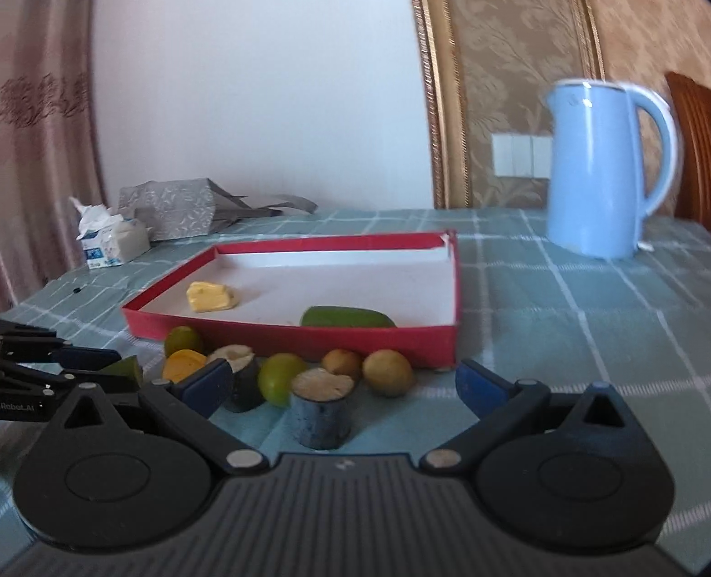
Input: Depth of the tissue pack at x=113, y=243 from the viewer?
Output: 538 millimeters
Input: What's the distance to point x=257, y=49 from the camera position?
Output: 727 millimeters
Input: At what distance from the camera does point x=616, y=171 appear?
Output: 318 millimeters
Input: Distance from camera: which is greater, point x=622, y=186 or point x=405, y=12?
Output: Point x=405, y=12
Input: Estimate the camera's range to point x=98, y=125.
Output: 959 millimeters
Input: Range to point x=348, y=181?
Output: 830 millimeters
